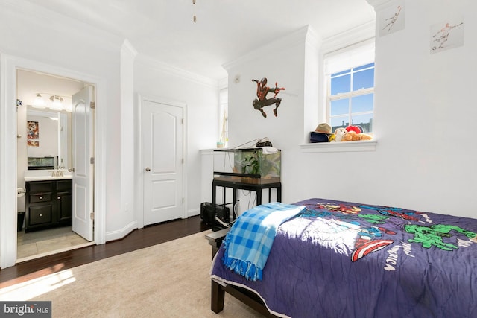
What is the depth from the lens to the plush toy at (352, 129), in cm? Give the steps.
Edge pixels: (345, 128), (361, 130)
Physical size parallel to the image plane ≈ 18.3 cm
Apparent size = √((361 − 345)² + (130 − 128)²) = 16 px
Focal length ≈ 220 px
Distance = focal length × physical size ÷ apparent size = 220 × 18.3 ÷ 16 = 251.6 cm
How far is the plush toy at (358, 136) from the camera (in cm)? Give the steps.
Edge pixels: (341, 138), (372, 137)
Physical size parallel to the image plane ≈ 34.2 cm
Apparent size = √((372 − 341)² + (138 − 137)²) = 31 px
Distance = focal length × physical size ÷ apparent size = 220 × 34.2 ÷ 31 = 242.7 cm
